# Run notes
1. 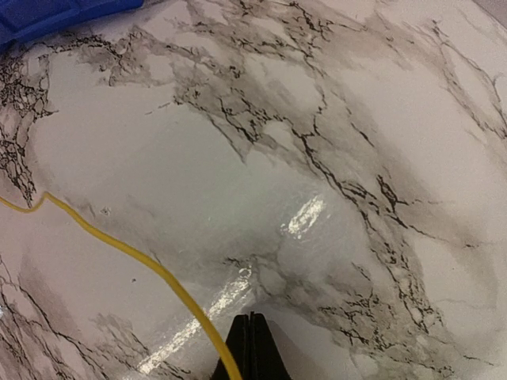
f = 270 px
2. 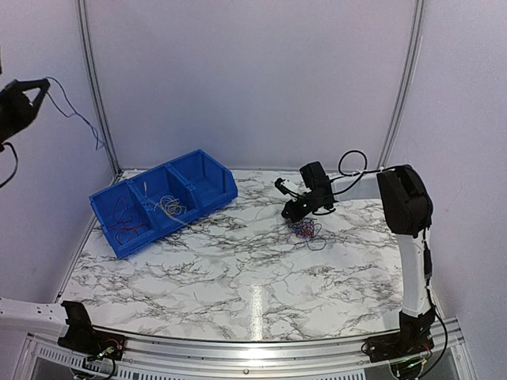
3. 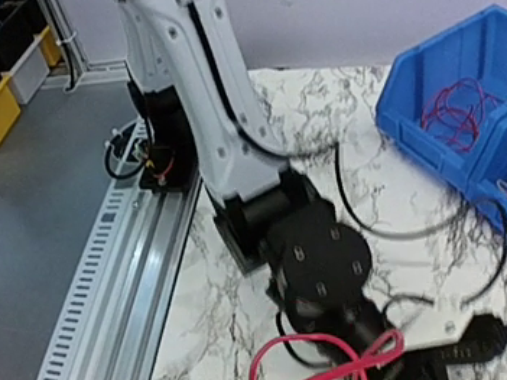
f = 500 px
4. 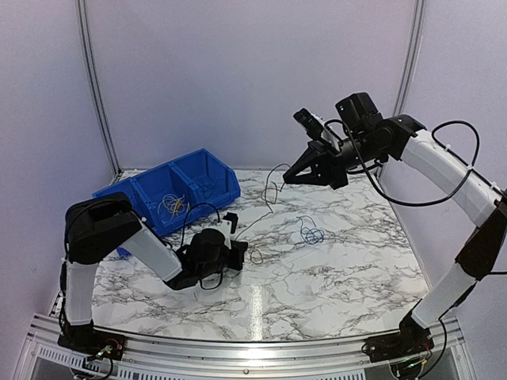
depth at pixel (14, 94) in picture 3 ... 79.1 centimeters
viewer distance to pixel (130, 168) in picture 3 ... 66.9 centimeters
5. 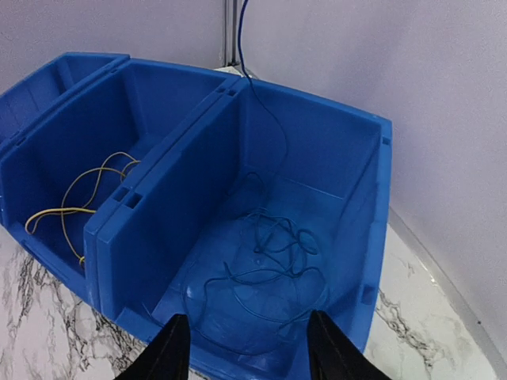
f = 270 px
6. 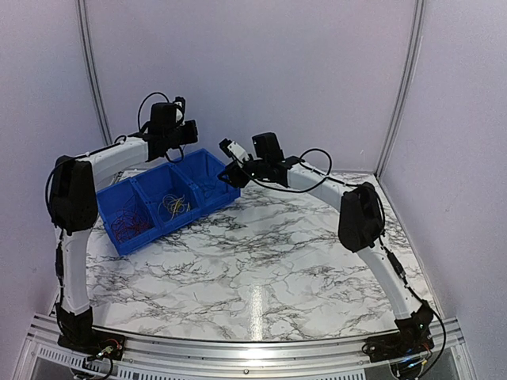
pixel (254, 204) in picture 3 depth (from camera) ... 37.5 centimeters
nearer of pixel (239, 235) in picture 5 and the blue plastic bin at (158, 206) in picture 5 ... The blue plastic bin at (158, 206) in picture 5
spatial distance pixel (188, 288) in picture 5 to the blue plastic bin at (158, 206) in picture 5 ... 9.4 centimeters
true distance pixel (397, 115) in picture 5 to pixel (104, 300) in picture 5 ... 31.9 centimeters
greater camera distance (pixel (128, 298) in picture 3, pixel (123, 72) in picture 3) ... Pixel (123, 72) in picture 3
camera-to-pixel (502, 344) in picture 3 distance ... 28.5 centimeters
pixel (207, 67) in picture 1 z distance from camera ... 12.5 centimeters
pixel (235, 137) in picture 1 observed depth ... 11.4 centimeters
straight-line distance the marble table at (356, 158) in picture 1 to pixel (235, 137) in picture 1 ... 5.2 centimeters
